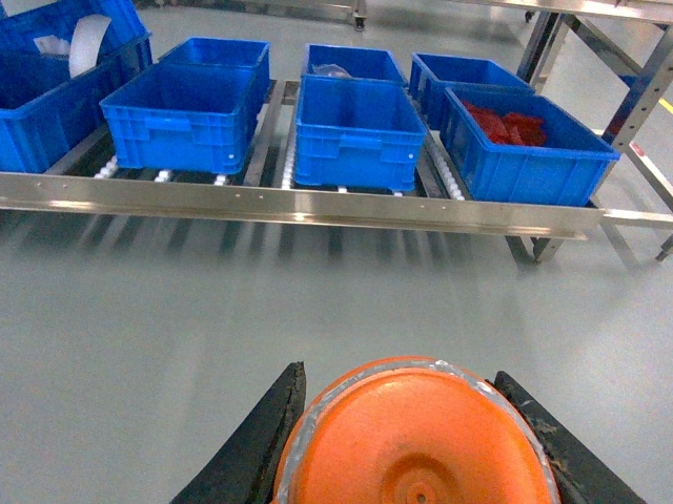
> dist the spot at (270, 112) to the orange cap seen at (415, 441)?
Options: 312 centimetres | 445 centimetres | 218 centimetres | 153 centimetres
153 centimetres
> Camera distance of the orange cap seen at (415, 441)?
Options: 4 centimetres | 7 centimetres
7 centimetres
> Which is the closer of the two, the spot at (297, 414) or the spot at (270, 112)?
Options: the spot at (270, 112) | the spot at (297, 414)
the spot at (297, 414)
> does the camera sit more than 88 centimetres from the spot at (364, 62)
Options: No | Yes
Yes
> Work out how far the spot at (86, 28) is from the camera's viewpoint.
Options: 123 centimetres | 48 centimetres | 77 centimetres | 197 centimetres
123 centimetres
